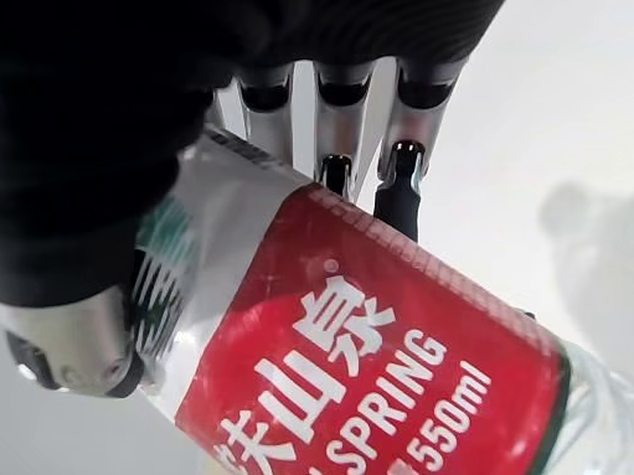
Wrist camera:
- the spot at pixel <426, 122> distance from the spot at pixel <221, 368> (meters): 0.11
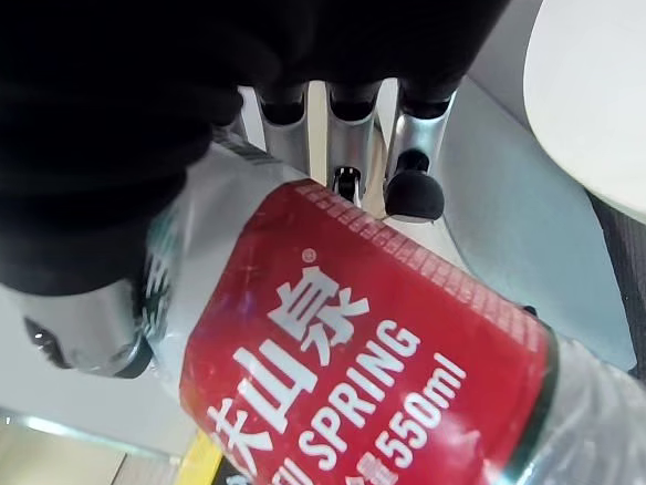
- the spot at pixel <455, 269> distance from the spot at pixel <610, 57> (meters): 0.26
